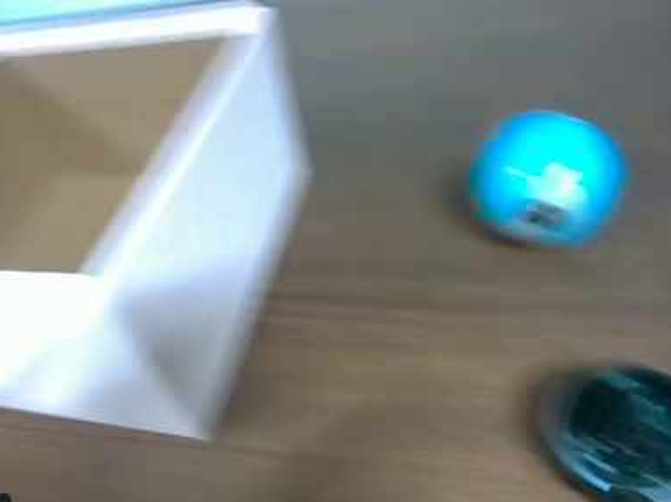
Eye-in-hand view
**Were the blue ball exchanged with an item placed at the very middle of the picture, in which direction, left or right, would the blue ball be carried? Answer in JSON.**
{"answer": "left"}

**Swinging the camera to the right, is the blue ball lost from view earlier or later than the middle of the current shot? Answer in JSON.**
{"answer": "later"}

